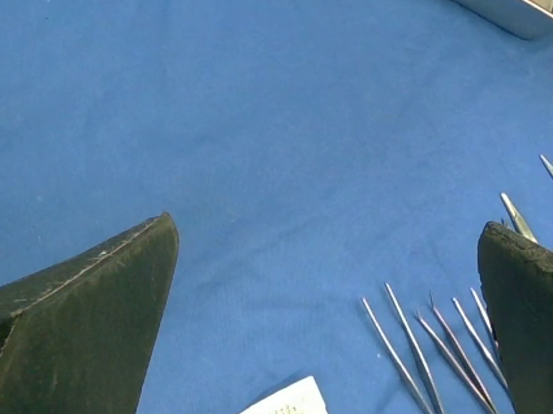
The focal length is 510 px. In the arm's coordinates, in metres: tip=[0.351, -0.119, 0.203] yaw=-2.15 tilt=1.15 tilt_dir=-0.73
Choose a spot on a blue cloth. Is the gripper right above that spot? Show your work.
Blue cloth: at (152, 41)
Spot straight below the gripper: (238, 269)
Error right in the image: about -0.064 m
Error up in the image: about 0.147 m
Image right, in the arm's axes = (cos(yaw), sin(yaw)) = (cos(-2.15), sin(-2.15)) = (-0.547, -0.837)
Image up, in the arm's axes = (-sin(yaw), cos(yaw)) = (0.837, -0.547)
Move = error right * image right + error up * image up = -0.064 * (-0.547, -0.837) + 0.147 * (0.837, -0.547) = (0.158, -0.027) m
Goal = tip + move = (0.351, -0.119) + (0.158, -0.027) = (0.509, -0.146) m
Distance to move = sqrt(0.158^2 + (-0.027)^2) = 0.160 m
Lined up (within 0.02 m)? 0.160 >= 0.02, so no
